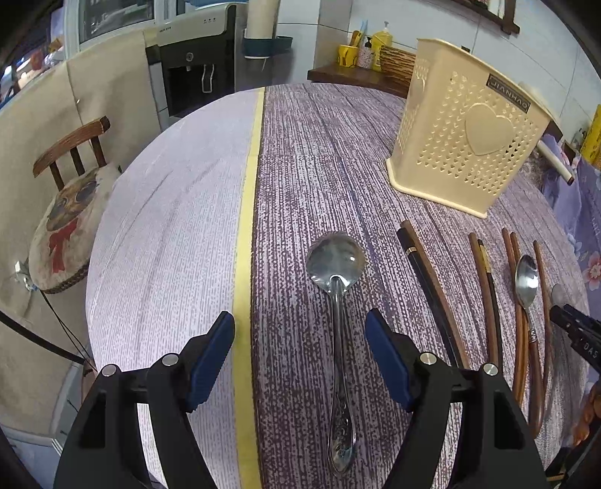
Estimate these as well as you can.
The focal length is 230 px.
1. am i right that the shiny steel spoon at (336,271) is further from camera than the counter at (323,158)
A: Yes
B: No
B
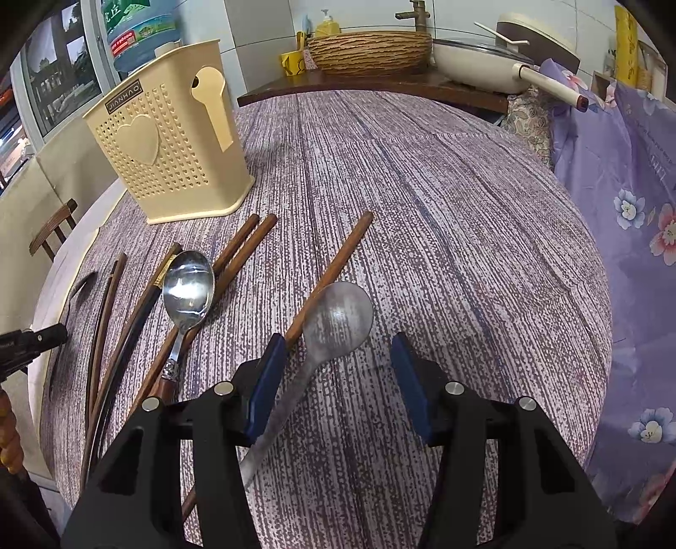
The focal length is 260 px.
2. am i right that the dark wooden counter at (380,86) is further from camera than the round table at (444,202)
A: Yes
B: No
A
